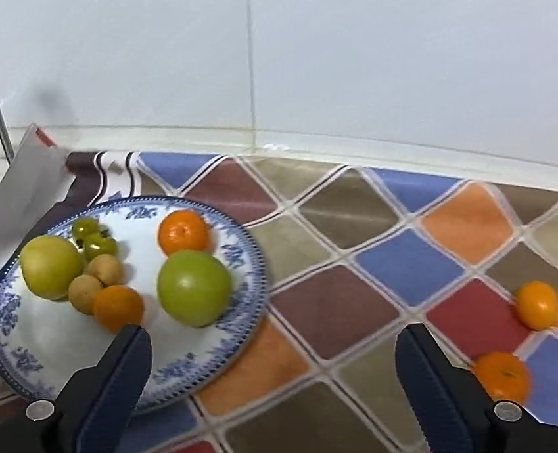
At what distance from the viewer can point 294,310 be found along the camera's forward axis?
0.272 m

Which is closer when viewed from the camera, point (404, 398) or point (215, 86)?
point (404, 398)

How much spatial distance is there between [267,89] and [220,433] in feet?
0.891

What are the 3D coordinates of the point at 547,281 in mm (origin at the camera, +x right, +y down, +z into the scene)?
(224, 47, 283)

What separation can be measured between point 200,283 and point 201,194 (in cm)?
14.8

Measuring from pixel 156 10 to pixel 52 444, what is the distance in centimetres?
34.3

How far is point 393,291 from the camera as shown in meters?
0.285

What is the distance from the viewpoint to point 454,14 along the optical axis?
26.7 cm

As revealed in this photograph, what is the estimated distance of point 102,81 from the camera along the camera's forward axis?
360mm

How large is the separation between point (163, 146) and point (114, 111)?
0.069m

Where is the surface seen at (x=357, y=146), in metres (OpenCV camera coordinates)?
(0.070, -0.072, 0.353)

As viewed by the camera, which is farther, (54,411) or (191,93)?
(191,93)

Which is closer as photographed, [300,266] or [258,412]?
[258,412]

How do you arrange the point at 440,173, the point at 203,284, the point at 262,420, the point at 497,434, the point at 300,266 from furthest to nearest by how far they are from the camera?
the point at 440,173 → the point at 300,266 → the point at 203,284 → the point at 262,420 → the point at 497,434

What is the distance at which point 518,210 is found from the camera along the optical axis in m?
0.314

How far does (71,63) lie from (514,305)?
17.89 inches

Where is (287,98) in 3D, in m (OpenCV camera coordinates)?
(0.008, -0.111, 0.341)

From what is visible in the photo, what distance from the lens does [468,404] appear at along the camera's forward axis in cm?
7.6

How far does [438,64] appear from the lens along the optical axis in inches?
11.60

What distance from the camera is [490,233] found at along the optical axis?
32.4 centimetres

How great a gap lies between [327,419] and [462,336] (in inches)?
4.34

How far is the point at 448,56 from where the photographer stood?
289mm

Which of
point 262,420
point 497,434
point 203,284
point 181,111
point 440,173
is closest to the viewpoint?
point 497,434
